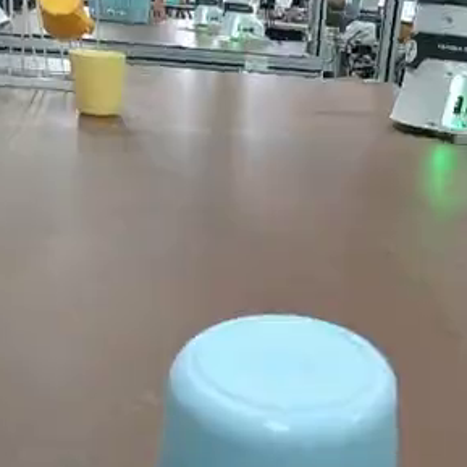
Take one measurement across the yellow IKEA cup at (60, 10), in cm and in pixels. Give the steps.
True size ≈ 7.0 cm
Opposite edges: (42, 17), (83, 2)
Apparent size = √((83 − 42)² + (17 − 2)²) = 44 px
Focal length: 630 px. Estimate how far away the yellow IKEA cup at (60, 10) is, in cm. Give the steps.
Depth = focal length × true size / apparent size = 630 × 7.0 / 44 = 100.2 cm
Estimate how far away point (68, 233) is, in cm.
45.6
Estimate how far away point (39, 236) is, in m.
0.444
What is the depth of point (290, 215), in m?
0.542
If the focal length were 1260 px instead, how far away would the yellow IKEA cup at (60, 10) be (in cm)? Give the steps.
Depth = focal length × true size / apparent size = 1260 × 7.0 / 44 = 200.5 cm
